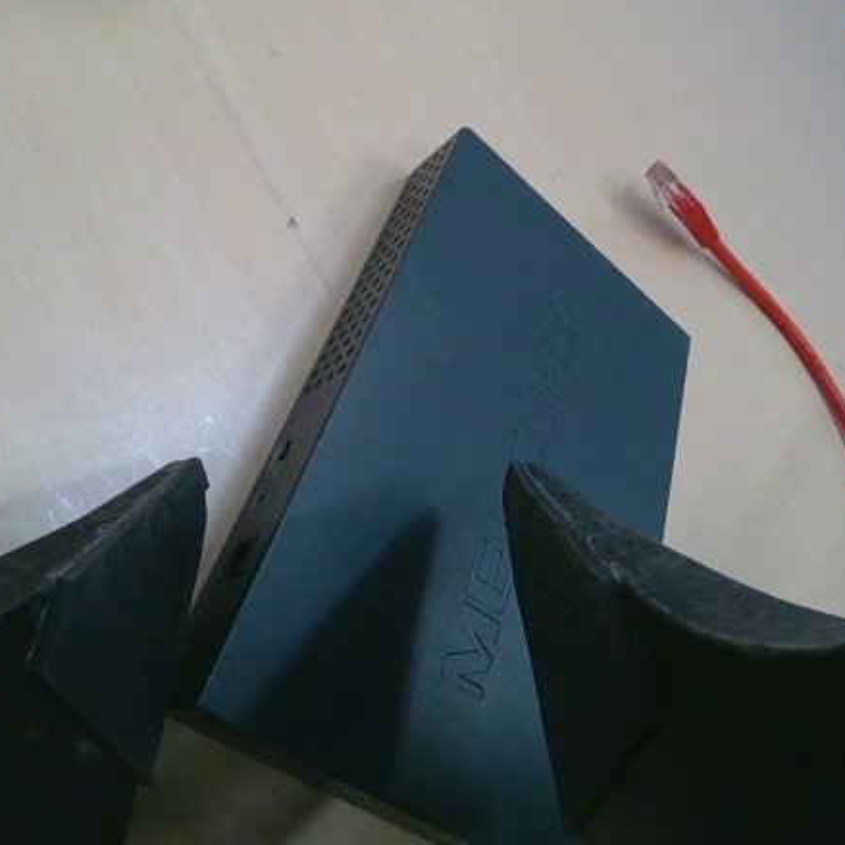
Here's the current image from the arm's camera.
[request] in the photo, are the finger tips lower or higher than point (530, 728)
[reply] Higher
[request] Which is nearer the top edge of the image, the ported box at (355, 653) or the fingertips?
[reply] The fingertips
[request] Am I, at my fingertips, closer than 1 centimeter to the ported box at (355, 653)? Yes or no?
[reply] No
